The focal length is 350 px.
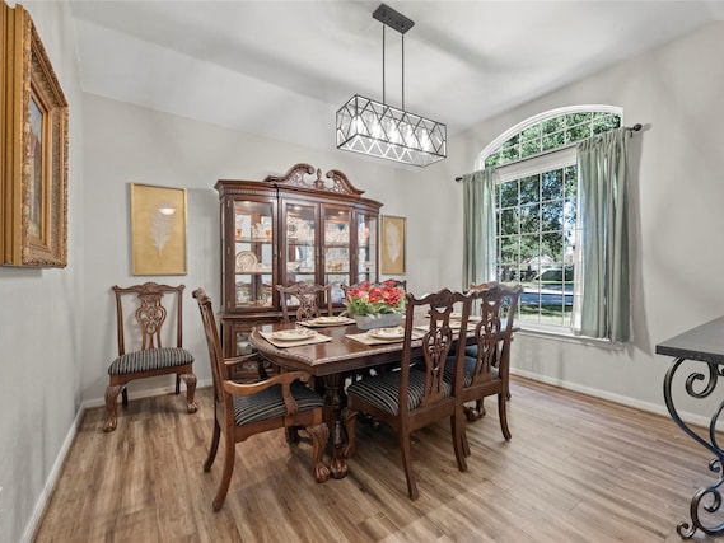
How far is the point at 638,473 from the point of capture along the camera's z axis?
74.4 inches

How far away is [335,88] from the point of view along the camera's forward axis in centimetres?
345

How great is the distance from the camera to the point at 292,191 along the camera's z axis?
3.59 m

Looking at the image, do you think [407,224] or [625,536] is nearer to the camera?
[625,536]

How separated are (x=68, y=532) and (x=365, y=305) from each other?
5.94 ft

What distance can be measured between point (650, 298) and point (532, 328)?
3.68 feet

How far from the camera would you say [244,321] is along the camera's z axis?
3.37m

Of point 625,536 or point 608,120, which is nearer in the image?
point 625,536

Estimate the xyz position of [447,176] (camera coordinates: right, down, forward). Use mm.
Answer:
(1148, -1270, 4548)

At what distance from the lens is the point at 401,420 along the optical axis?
1788mm

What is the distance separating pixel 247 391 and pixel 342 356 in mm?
475

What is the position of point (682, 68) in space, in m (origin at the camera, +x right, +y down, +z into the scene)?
(2.47, -1.56, 2.53)

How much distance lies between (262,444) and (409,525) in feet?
3.94

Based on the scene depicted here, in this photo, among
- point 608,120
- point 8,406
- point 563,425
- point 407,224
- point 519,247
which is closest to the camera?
point 8,406

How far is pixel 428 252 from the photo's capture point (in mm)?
4840

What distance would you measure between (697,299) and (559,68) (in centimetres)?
222

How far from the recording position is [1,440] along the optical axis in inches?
49.8

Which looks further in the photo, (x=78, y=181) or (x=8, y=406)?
(x=78, y=181)

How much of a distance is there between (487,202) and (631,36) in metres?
1.82

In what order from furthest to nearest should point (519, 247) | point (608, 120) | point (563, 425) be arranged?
point (519, 247) > point (608, 120) > point (563, 425)

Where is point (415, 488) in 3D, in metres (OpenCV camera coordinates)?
(0.28, 1.12, 1.76)

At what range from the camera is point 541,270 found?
3599 mm

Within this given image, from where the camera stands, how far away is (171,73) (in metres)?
3.08
